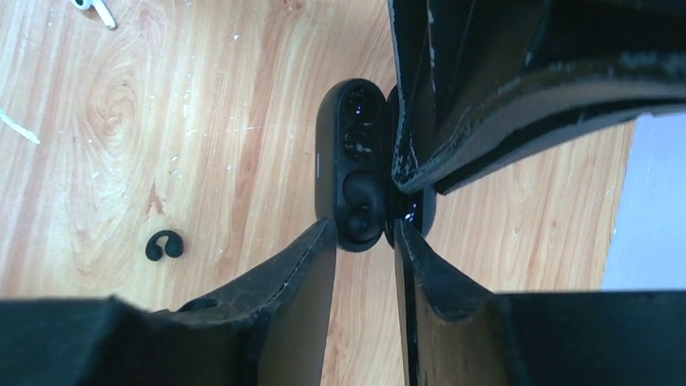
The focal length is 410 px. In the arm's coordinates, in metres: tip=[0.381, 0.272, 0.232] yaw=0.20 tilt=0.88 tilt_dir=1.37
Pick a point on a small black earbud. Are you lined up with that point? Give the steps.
Small black earbud: at (174, 245)
Spot straight below the gripper: (361, 228)
Error right in the picture ≈ -0.074 m
Error up in the picture ≈ -0.045 m
Picture right, in the arm's axes = (cos(yaw), sin(yaw)) = (cos(0.20), sin(0.20)) = (0.980, 0.199)
Picture up, in the arm's axes = (-sin(yaw), cos(yaw)) = (-0.199, 0.980)
Move = error right * picture right + error up * picture up = -0.074 * (0.980, 0.199) + (-0.045) * (-0.199, 0.980) = (-0.064, -0.059) m
New position = tip + move = (0.381, 0.272) + (-0.064, -0.059) = (0.317, 0.213) m
Distance to move = sqrt((-0.064)^2 + (-0.059)^2) = 0.087 m
Lined up (within 0.02 m)? 0.087 >= 0.02, so no
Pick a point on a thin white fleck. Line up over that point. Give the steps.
Thin white fleck: at (28, 135)
Spot straight below the gripper: (361, 228)
Error right in the picture ≈ -0.161 m
Error up in the picture ≈ 0.040 m
Picture right, in the arm's axes = (cos(yaw), sin(yaw)) = (cos(0.20), sin(0.20)) = (0.980, 0.199)
Picture up, in the arm's axes = (-sin(yaw), cos(yaw)) = (-0.199, 0.980)
Move = error right * picture right + error up * picture up = -0.161 * (0.980, 0.199) + 0.040 * (-0.199, 0.980) = (-0.166, 0.007) m
New position = tip + move = (0.381, 0.272) + (-0.166, 0.007) = (0.215, 0.279) m
Distance to move = sqrt((-0.166)^2 + 0.007^2) = 0.166 m
Lined up before moving (within 0.02 m)? 0.166 >= 0.02, so no
